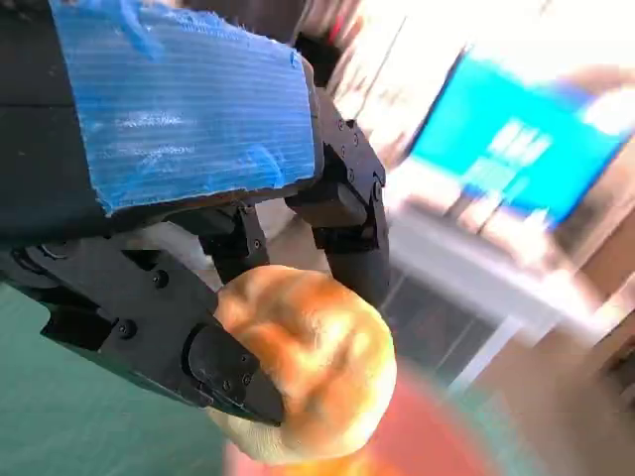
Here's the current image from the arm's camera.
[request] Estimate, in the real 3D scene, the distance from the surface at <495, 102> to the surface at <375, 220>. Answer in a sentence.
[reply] The straight-line distance between the surface at <495, 102> and the surface at <375, 220> is 42 inches.
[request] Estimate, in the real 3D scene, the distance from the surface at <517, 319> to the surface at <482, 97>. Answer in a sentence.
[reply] The straight-line distance between the surface at <517, 319> and the surface at <482, 97> is 24 inches.
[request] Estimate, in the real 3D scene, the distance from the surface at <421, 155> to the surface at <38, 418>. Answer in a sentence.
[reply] The straight-line distance between the surface at <421, 155> and the surface at <38, 418> is 40 inches.
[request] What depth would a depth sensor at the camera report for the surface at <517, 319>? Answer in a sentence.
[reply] The surface at <517, 319> appears at a camera distance of 42 inches.
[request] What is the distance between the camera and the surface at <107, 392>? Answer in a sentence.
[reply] In camera coordinates, the surface at <107, 392> has a depth of 12 inches.
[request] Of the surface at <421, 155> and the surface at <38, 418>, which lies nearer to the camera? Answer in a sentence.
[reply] Depth-wise, of the surface at <421, 155> and the surface at <38, 418>, the nearer is the surface at <38, 418>.
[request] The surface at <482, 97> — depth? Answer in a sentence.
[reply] From where the picture was taken, the surface at <482, 97> is about 40 inches away.
